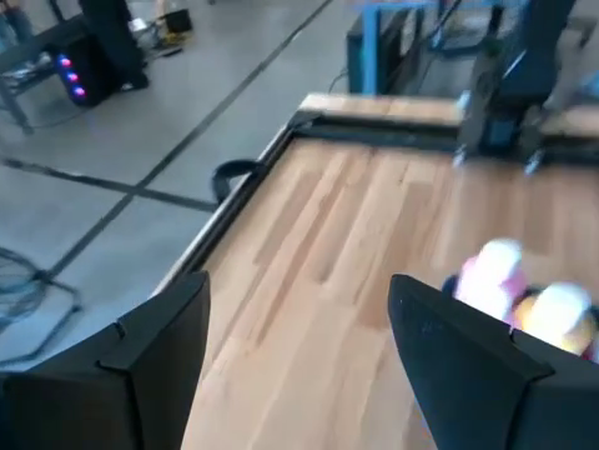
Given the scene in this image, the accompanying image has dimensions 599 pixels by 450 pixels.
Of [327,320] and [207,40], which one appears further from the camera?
[207,40]

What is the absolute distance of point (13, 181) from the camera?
2.468 meters

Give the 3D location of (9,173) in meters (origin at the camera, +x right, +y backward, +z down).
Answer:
(-1.961, -2.555, -0.351)

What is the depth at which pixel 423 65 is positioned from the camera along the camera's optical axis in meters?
2.554

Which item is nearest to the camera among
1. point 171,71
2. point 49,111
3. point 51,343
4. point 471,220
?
point 471,220

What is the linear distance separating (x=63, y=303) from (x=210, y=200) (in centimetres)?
83.7

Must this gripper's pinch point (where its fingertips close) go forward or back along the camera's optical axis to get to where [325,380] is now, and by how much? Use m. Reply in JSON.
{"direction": "forward", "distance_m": 0.336}

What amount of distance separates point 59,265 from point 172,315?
6.916 feet

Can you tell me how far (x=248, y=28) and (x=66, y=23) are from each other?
1741mm

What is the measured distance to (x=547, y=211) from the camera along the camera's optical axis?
0.597 metres

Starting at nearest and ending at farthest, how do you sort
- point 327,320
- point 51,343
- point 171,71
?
point 327,320 < point 51,343 < point 171,71

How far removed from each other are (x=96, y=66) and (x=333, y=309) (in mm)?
3397

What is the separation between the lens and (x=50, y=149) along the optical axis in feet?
8.946

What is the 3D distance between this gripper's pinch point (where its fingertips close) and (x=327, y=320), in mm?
405

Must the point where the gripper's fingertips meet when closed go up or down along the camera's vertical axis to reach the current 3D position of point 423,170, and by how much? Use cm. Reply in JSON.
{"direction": "up", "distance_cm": 11.0}

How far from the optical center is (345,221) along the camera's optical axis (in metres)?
0.627

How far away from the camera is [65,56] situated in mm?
2884

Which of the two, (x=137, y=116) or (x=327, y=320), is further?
(x=137, y=116)

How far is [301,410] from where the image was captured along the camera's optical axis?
1.393 ft

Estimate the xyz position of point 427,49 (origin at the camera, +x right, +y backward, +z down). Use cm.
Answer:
(79.4, -260.2, -109.7)

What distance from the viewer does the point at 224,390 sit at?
0.446 metres

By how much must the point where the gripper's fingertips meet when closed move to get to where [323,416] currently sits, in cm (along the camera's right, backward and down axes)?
(2.4, -30.8, 17.8)

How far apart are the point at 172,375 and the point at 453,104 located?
870 mm

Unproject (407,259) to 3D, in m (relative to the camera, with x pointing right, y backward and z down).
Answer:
(0.144, -0.560, 0.047)

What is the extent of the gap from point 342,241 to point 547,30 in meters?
0.376

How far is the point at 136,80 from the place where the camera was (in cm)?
332.6

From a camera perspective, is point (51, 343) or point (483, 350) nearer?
point (483, 350)
